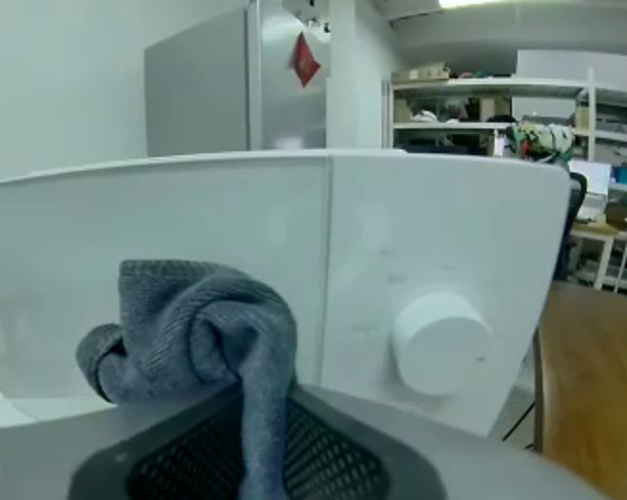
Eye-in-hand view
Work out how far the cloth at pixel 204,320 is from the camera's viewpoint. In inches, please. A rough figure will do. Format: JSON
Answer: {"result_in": 4}
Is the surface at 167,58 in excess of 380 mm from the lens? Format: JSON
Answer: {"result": true}
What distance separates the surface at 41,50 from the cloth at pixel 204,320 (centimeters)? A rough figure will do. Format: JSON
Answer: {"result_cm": 125}
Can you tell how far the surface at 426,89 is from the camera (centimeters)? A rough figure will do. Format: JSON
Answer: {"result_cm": 270}
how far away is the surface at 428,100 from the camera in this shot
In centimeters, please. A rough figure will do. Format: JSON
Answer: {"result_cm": 307}
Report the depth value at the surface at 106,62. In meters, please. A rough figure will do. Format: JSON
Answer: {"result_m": 0.81}
